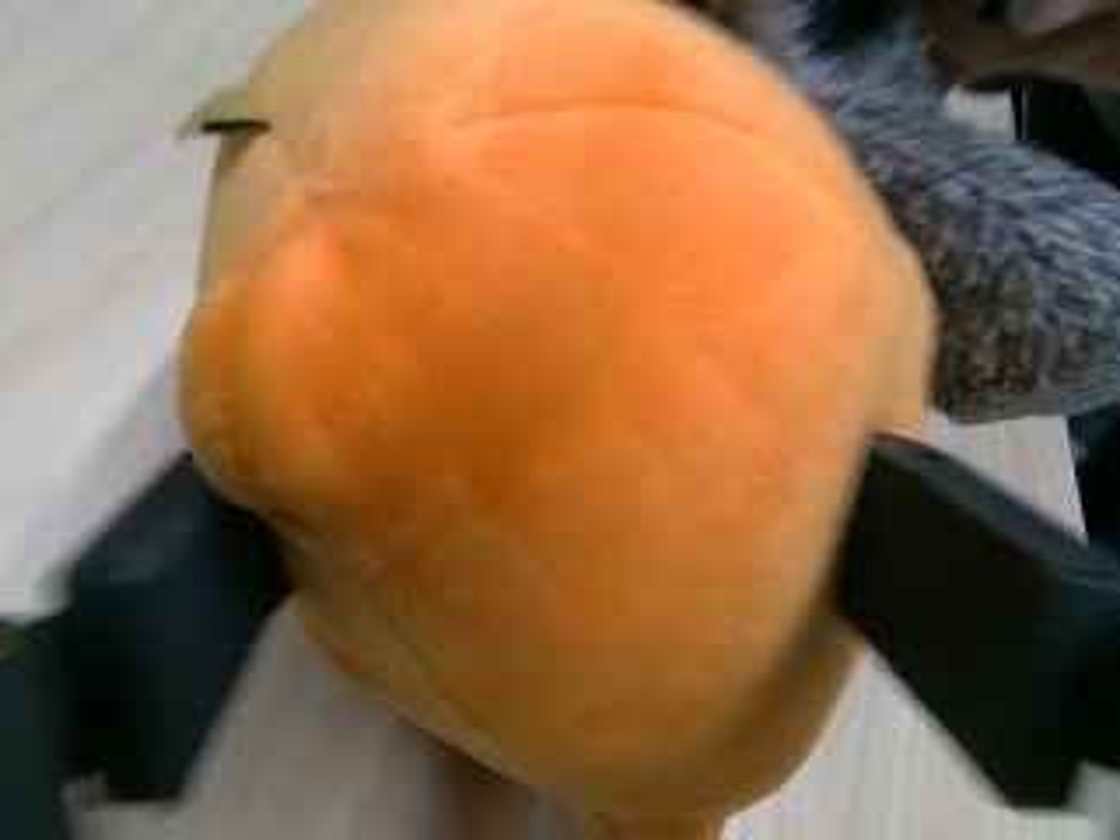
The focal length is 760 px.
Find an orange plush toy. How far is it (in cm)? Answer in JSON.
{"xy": [554, 351], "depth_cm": 6.9}
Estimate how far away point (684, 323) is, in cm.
7.0
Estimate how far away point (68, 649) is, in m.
0.064
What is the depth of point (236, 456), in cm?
7.2
